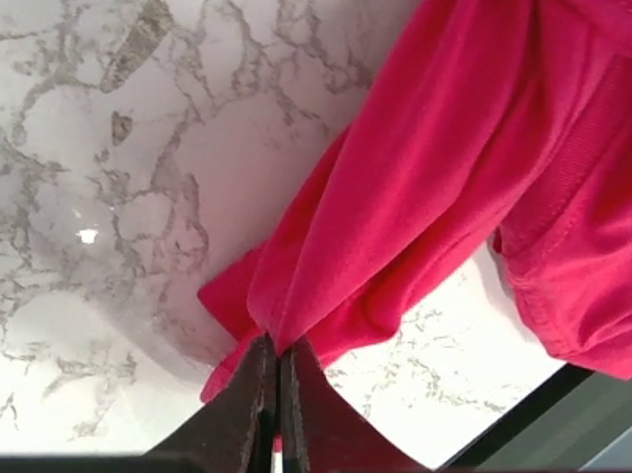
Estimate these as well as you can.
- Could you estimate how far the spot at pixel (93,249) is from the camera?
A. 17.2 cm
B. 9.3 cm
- A
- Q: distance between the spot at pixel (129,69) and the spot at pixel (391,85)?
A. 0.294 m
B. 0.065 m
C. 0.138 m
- B
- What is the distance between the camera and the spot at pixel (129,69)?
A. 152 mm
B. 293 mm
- A
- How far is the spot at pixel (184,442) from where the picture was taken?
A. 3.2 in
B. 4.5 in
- A
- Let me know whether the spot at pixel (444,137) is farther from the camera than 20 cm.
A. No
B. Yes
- A
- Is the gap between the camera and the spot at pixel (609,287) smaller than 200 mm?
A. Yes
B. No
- B
